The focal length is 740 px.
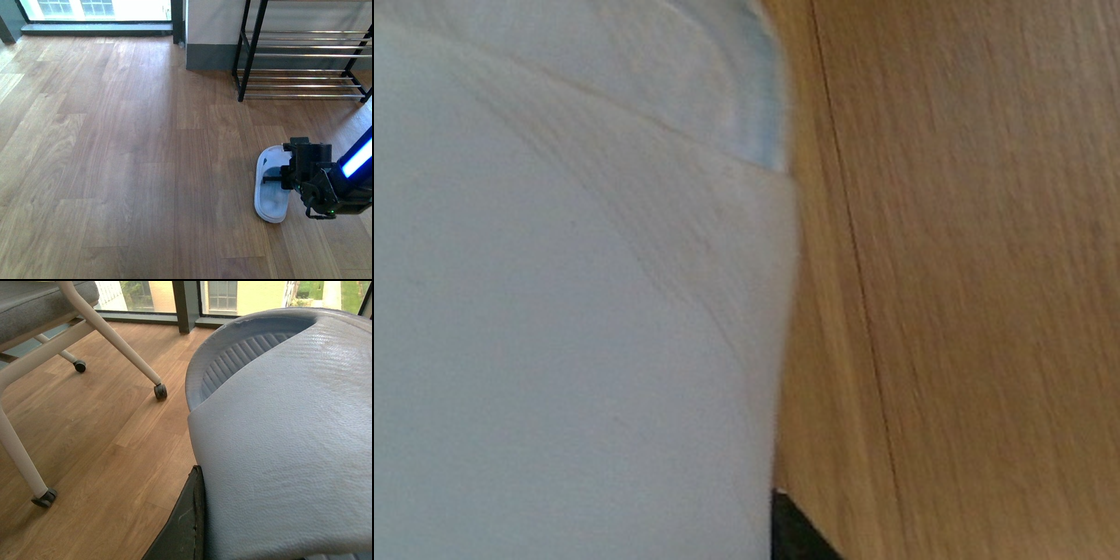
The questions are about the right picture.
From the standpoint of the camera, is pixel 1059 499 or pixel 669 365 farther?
pixel 1059 499

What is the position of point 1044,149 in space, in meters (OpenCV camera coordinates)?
(0.075, -0.032, 0.198)

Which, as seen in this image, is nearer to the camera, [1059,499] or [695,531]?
[695,531]

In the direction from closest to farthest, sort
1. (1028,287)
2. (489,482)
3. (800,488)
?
(489,482)
(800,488)
(1028,287)

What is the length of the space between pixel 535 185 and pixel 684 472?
0.114ft

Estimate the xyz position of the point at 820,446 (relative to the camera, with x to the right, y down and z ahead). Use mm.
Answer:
(15, 35, 152)

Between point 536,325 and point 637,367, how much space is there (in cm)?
1.1

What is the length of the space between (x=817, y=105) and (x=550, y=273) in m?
0.112

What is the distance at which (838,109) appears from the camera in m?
0.177

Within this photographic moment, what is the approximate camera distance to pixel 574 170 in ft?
0.269

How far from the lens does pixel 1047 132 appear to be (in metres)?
0.201

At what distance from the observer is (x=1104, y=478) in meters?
0.173

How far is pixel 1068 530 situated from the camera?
0.166 metres

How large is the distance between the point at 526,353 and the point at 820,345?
0.314ft

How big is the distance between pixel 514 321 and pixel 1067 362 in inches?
5.79

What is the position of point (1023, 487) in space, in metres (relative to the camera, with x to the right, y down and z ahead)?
(0.061, 0.046, 0.166)

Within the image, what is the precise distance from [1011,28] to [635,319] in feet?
0.559

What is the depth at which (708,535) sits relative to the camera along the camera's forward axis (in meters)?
0.072

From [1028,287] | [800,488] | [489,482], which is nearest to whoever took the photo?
[489,482]

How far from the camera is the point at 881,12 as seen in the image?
0.639 ft

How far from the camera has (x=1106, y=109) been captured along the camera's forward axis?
0.680ft

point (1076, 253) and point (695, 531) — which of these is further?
point (1076, 253)

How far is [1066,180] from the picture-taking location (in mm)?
197
